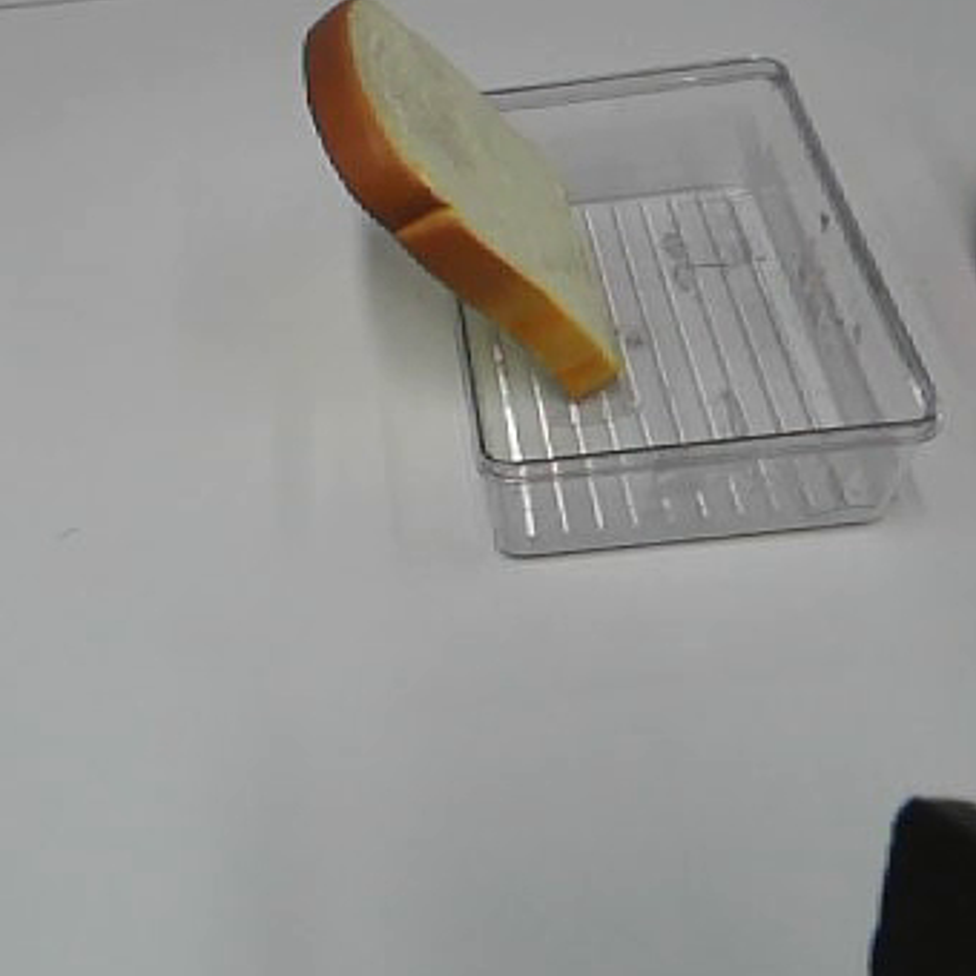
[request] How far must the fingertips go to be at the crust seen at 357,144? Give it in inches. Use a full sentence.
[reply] Right now, the crust seen at 357,144 is 13.0 inches from the gripper tips.
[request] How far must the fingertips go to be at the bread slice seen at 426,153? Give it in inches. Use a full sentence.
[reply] Right now, the bread slice seen at 426,153 is 13.7 inches from the gripper tips.
